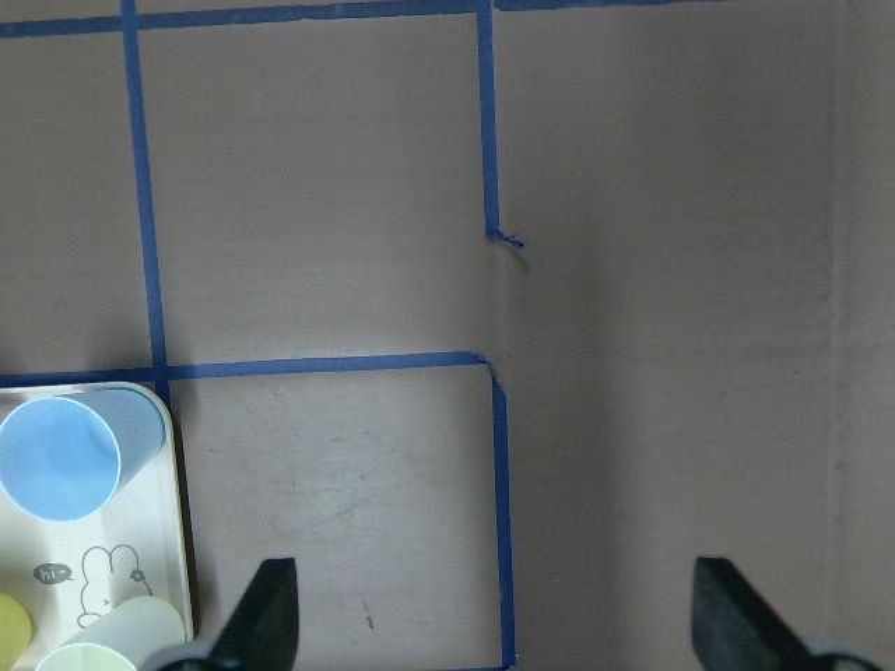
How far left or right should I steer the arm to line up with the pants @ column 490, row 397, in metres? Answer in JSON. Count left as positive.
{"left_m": null}
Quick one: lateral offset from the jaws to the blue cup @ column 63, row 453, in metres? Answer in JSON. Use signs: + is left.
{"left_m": 0.27}
